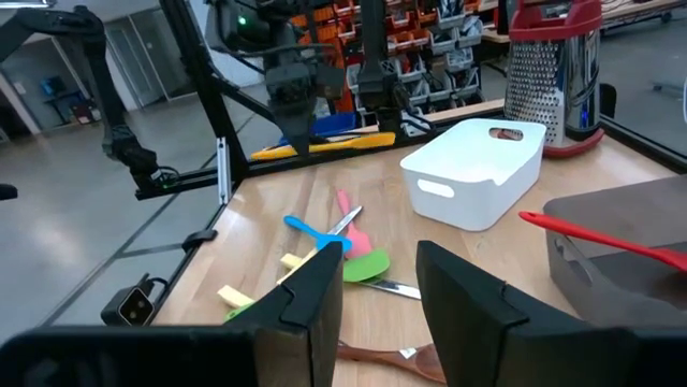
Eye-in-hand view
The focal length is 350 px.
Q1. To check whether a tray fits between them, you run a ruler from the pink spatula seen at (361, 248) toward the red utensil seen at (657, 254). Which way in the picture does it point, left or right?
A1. right

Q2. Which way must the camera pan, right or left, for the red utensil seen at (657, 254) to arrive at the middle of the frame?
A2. right

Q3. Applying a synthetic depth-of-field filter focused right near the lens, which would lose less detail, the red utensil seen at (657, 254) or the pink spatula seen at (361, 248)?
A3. the red utensil

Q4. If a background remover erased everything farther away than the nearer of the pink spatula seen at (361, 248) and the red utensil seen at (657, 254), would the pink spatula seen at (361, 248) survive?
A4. no

